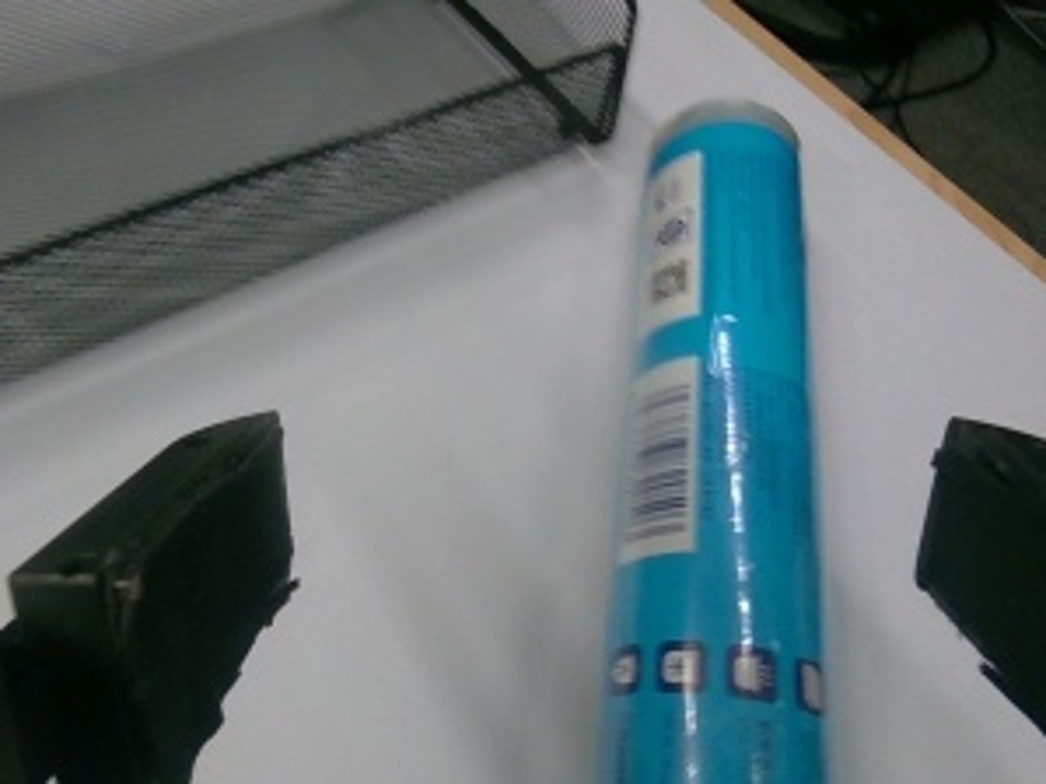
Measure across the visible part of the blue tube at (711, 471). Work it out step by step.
Physical size ≈ 5.0 cm
Edges: (628, 474), (814, 469)
Size in the image = √((814 - 628)² + (474 - 469)²) = 186 px
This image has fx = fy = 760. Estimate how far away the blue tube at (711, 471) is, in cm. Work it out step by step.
Depth = focal length · physical size / size in the image = 760 · 5.0 / 186 = 20.4 cm
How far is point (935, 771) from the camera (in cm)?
22.4
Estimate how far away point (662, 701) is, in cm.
17.7
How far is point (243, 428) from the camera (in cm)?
8.4
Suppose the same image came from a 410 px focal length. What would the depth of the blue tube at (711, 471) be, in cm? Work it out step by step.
Depth = focal length · physical size / size in the image = 410 · 5.0 / 186 = 11.0 cm
